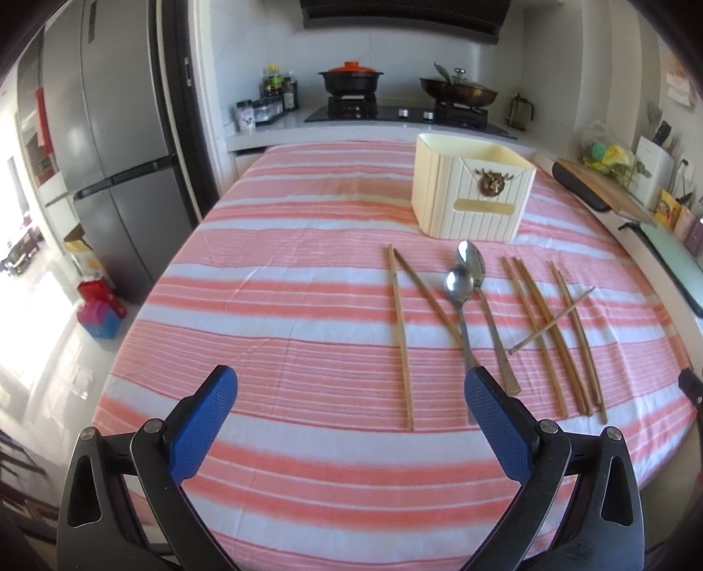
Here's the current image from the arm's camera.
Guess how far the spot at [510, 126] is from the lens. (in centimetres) I'd say 98.6 centimetres.
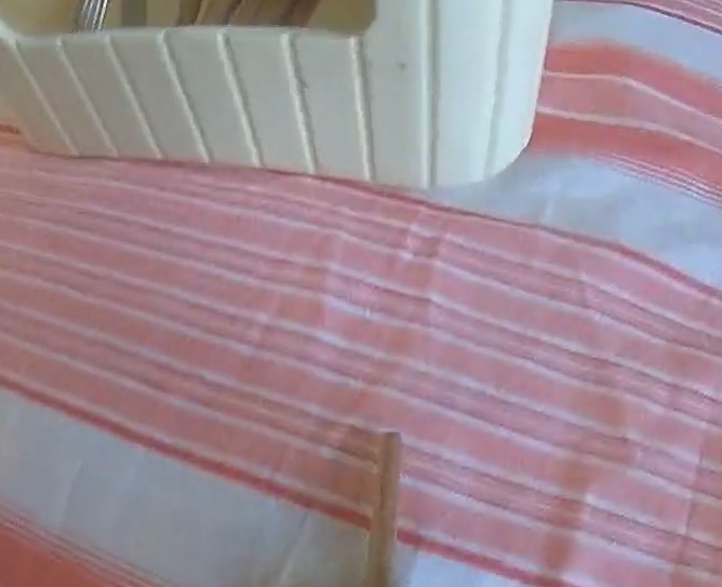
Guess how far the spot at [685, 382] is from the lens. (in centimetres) I'd say 13.7 centimetres.
